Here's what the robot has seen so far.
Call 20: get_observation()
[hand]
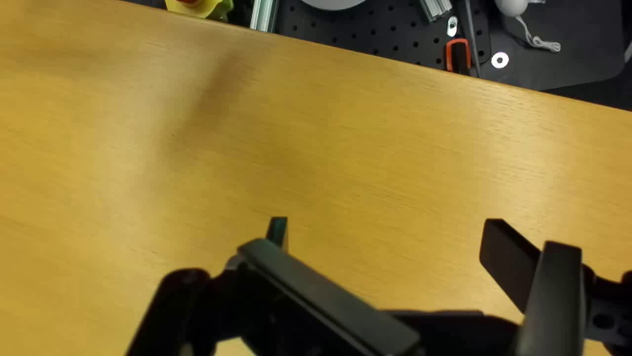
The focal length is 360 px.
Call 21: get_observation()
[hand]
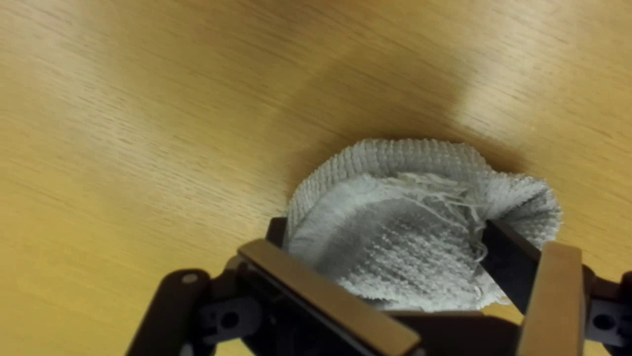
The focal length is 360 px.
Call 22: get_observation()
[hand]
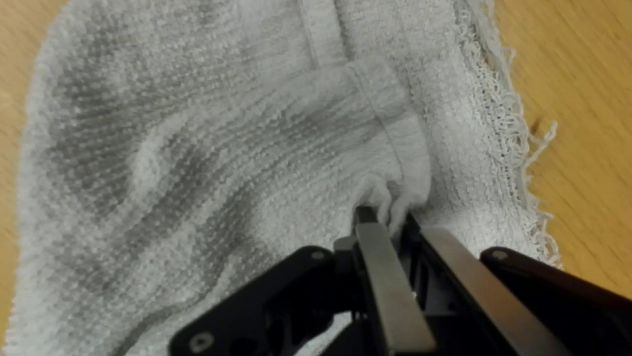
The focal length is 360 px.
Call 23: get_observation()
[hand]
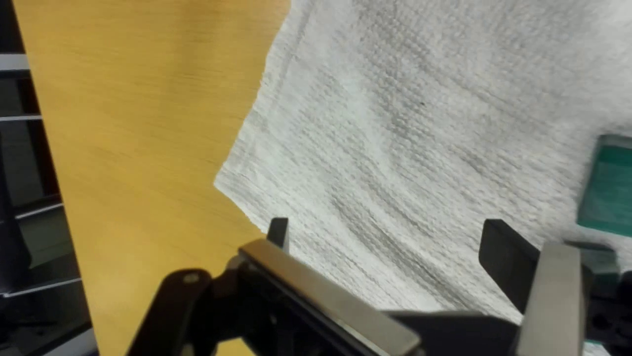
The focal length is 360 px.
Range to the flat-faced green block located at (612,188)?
0.171 m

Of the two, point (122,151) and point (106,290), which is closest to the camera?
point (122,151)

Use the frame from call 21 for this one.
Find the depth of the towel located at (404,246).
0.161 m

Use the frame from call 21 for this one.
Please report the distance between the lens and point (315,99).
0.203 m

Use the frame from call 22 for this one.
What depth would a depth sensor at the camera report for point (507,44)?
0.159 m

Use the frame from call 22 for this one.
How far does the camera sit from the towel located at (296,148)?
0.168 m

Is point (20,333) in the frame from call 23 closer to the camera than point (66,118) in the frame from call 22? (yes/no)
no

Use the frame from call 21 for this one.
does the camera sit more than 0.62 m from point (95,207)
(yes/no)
no

